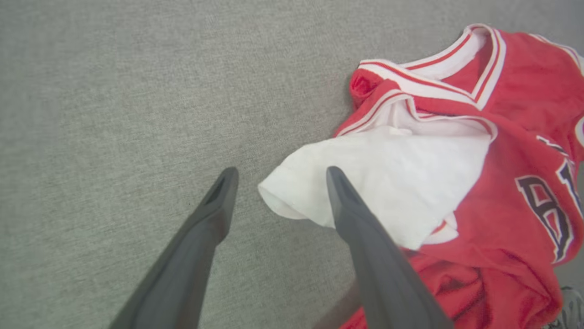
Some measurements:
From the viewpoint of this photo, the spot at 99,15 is 159 mm away.
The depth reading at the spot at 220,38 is 168 mm.
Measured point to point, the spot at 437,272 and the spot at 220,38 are 217 mm apart.
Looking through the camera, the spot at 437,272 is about 132 mm away.
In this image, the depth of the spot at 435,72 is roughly 193 mm.
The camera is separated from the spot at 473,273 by 128 mm.
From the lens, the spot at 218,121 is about 152 mm away.
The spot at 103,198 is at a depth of 131 mm.
